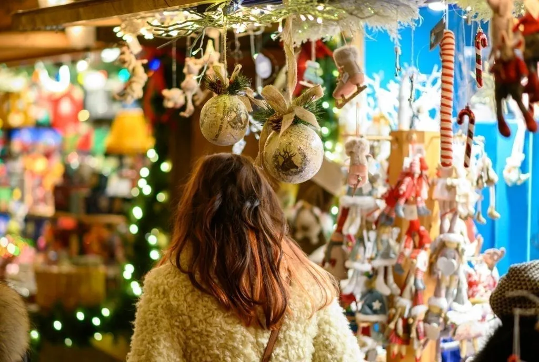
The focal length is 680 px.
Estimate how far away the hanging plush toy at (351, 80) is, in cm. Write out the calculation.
Edges: (341, 46), (341, 107)
Real span ≈ 19.6 cm
Apparent span = 107 − 46 = 61 px
Depth = focal length × real span / apparent span = 680 × 19.6 / 61 = 218.5 cm
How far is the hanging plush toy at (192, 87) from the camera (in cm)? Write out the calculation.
Edges: (193, 57), (187, 117)
Real span ≈ 24.5 cm
Apparent span = √((193 − 187)² + (117 − 57)²) = 60 px
Depth = focal length × real span / apparent span = 680 × 24.5 / 60 = 277.7 cm
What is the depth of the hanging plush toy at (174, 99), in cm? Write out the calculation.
Edges: (163, 98), (185, 98)
Real span ≈ 9.2 cm
Apparent span = 185 − 163 = 22 px
Depth = focal length × real span / apparent span = 680 × 9.2 / 22 = 284.4 cm
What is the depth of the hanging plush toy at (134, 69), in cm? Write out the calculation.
Edges: (128, 45), (124, 102)
Real span ≈ 23.5 cm
Apparent span = √((128 − 124)² + (102 − 45)²) = 57 px
Depth = focal length × real span / apparent span = 680 × 23.5 / 57 = 280.4 cm
